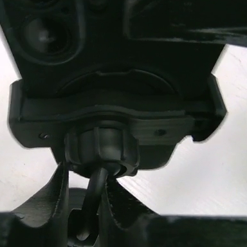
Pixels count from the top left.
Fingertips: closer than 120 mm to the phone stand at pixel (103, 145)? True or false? True.
